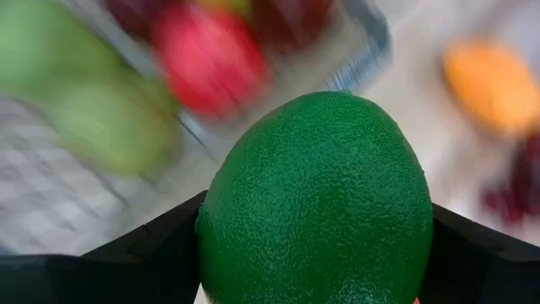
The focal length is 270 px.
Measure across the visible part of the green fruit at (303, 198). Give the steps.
Real span ≈ 6.2 cm
Endpoints: (206, 198), (429, 198)
Apparent span = 429 - 206 = 223 px
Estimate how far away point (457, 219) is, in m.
0.076
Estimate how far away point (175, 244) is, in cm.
7.1
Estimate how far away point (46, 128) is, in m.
0.231
